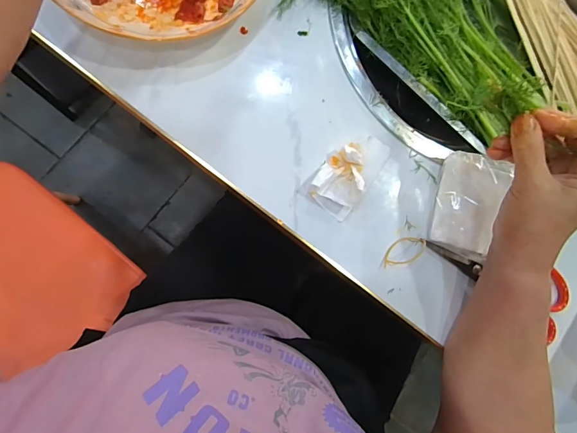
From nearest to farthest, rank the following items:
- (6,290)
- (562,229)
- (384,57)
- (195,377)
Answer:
(195,377)
(562,229)
(384,57)
(6,290)

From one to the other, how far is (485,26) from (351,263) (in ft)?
1.164

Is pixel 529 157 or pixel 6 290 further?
pixel 6 290

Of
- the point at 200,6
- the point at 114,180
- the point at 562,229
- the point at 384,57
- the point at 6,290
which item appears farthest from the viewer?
the point at 114,180

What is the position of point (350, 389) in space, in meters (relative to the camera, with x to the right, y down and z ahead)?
(0.069, 0.192, 0.402)

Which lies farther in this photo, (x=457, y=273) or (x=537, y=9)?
(x=537, y=9)

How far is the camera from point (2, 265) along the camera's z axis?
0.554m

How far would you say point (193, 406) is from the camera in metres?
0.233

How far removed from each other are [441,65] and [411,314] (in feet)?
0.910

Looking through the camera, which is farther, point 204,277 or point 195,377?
point 204,277

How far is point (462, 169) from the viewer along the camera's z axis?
1.296 ft

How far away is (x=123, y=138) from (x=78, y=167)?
15.6 centimetres

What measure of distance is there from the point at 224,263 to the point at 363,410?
1.063ft

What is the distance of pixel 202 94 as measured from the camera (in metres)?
0.370

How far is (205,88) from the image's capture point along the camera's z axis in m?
0.371

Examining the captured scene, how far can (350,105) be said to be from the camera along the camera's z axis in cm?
39.5

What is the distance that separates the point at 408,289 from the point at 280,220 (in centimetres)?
15.4

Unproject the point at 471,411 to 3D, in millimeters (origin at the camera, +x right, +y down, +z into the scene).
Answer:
(168, 179, 332)

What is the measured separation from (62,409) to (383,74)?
0.451 meters

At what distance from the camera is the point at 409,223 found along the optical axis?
391mm

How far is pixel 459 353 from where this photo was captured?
346 mm

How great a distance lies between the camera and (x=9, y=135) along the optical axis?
3.396 feet

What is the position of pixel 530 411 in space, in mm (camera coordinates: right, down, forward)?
(209, 169, 314)
